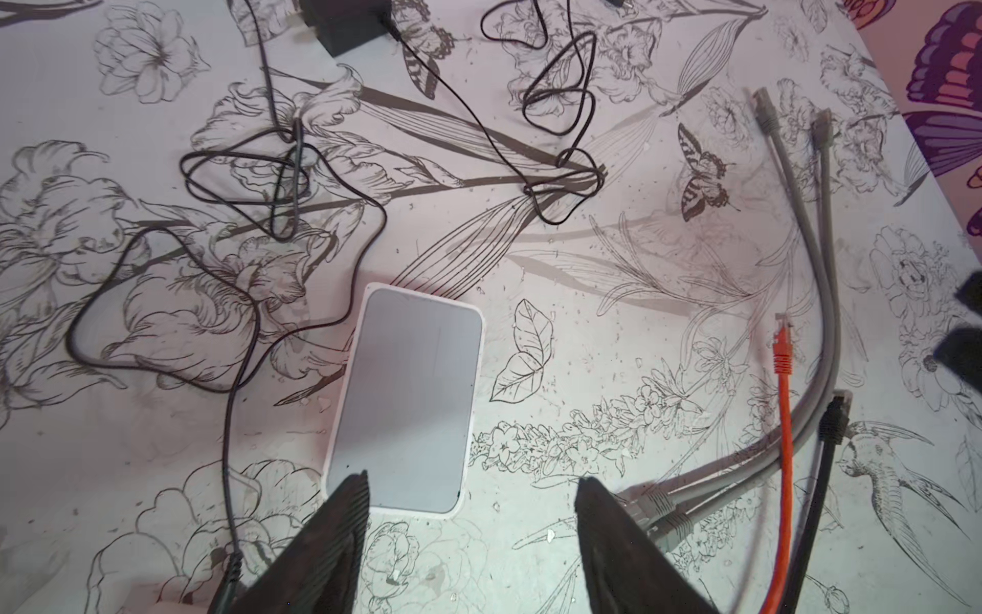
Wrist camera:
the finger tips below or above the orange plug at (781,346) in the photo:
below
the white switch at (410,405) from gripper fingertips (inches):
3.5
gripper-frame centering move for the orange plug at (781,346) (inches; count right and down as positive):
[9.1, 2.2]
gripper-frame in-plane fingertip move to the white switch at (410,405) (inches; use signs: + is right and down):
[-1.2, 1.4]
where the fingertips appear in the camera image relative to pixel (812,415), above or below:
below
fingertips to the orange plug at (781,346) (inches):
11.1
